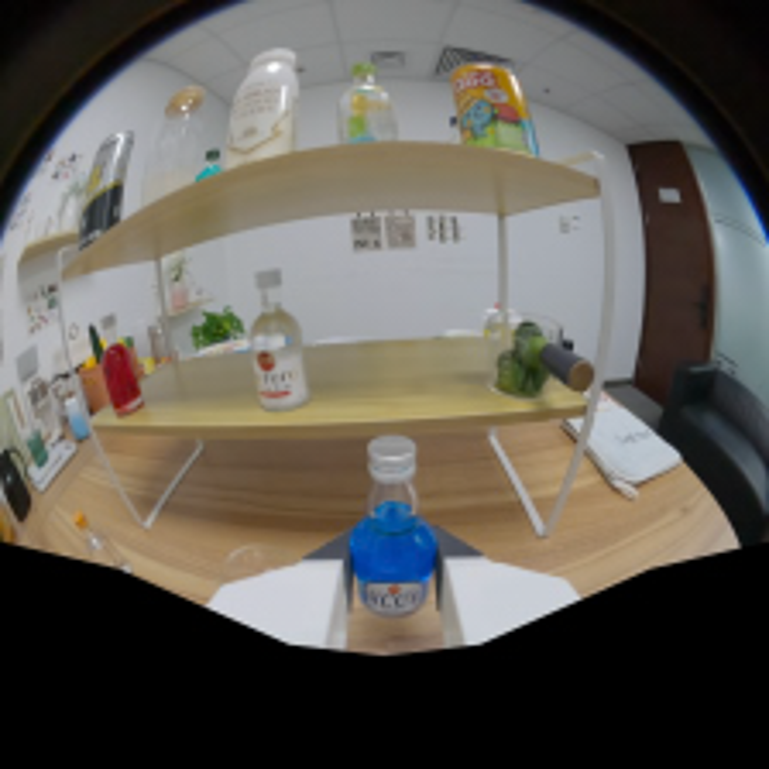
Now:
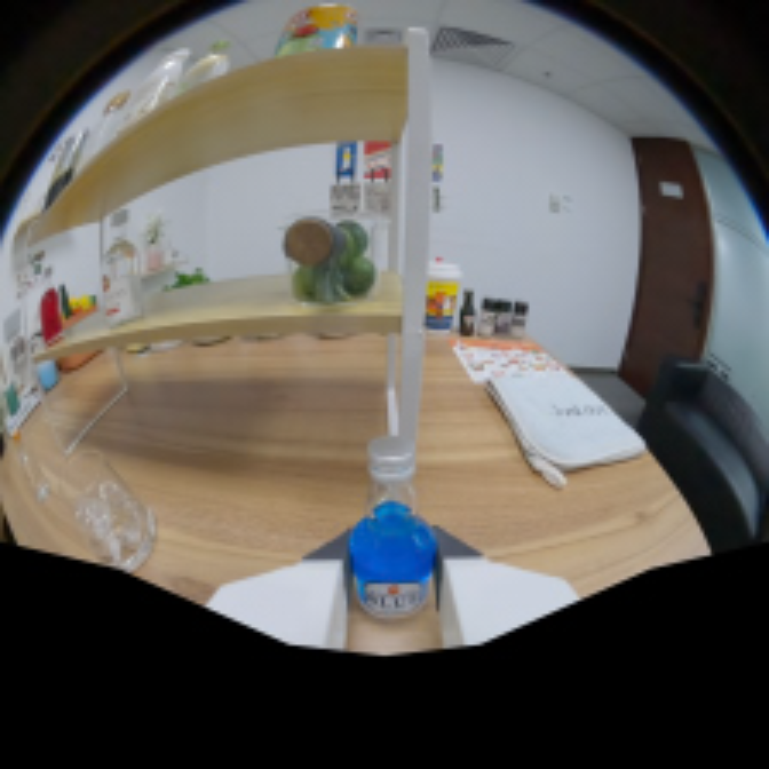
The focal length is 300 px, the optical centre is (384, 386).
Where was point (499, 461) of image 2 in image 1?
[590, 486]
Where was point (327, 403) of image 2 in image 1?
[443, 454]
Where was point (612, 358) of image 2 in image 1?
[627, 369]
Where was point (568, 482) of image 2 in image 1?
[639, 494]
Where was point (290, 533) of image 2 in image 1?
hidden
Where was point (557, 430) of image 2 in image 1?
[624, 456]
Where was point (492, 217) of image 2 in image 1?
[508, 244]
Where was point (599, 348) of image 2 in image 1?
[614, 360]
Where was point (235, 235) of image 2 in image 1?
[257, 272]
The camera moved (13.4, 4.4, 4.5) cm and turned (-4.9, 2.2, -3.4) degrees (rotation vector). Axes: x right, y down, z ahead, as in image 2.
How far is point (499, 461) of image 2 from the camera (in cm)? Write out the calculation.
Match in image 1: (590, 486)
Lens distortion: too large to triangulate
Depth by eye ≈ 28.4 cm
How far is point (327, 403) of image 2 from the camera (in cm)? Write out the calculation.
Match in image 1: (443, 454)
Lens distortion: small
Corrected for the turn = (443, 454) rotated by (4.9, -2.2, 3.4) degrees = (427, 430)
Parallax in x = 427 − 327 = 100 px
Pixels from centre = 427 − 384 = 43 px
Depth = (focal length × move right − pixels from centre × move ahead) ÷ parallax = (300 × 13.4 − 43 × 4.5) ÷ 100 = (4020 − 193.5) ÷ 100 = 3826.5 ÷ 100 = 38.3 cm
